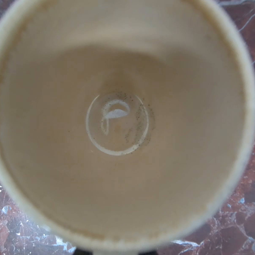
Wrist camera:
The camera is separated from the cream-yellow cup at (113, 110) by 0.126 metres.
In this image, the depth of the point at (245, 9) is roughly 0.140 metres.
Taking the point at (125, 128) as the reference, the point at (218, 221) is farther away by 0.041 metres.
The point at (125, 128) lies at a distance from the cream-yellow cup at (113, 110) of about 0.019 metres.
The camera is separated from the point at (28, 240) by 0.158 metres.
